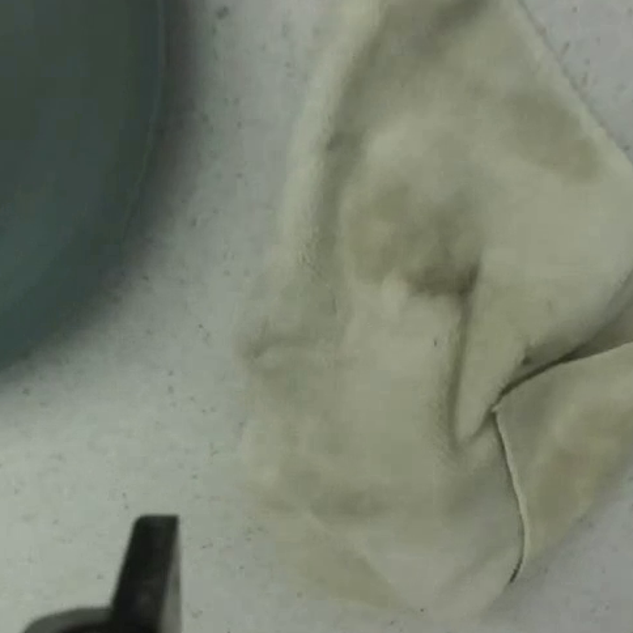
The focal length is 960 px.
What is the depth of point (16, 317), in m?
0.335
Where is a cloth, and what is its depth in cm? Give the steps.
Location: (428, 305)
Edges: (404, 607), (545, 43)
Apparent size = √((545 − 404)² + (607 − 43)²) = 581 px
Physical size ≈ 19.4 cm
Distance = focal length × physical size ÷ apparent size = 960 × 19.4 ÷ 581 = 32.1 cm
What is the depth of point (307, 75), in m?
0.295
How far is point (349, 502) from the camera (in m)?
0.334
